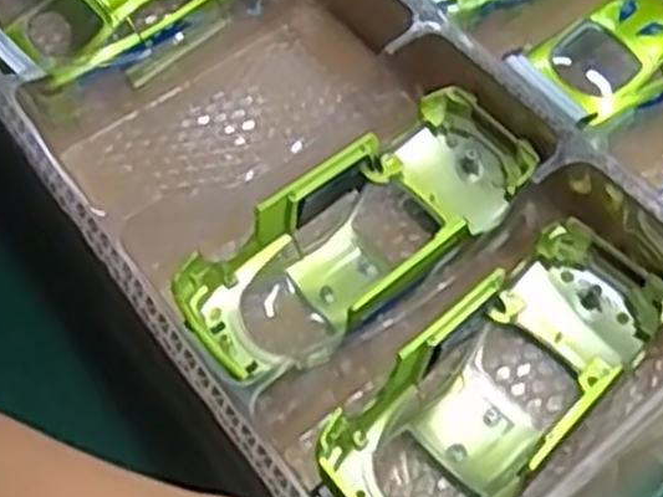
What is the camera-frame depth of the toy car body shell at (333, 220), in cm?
35.0
